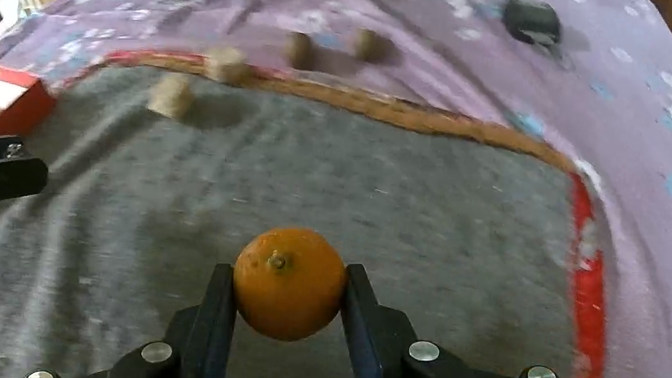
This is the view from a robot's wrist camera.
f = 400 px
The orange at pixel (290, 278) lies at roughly 10.4 centimeters from the camera.
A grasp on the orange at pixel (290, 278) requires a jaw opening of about 3.1 centimeters.
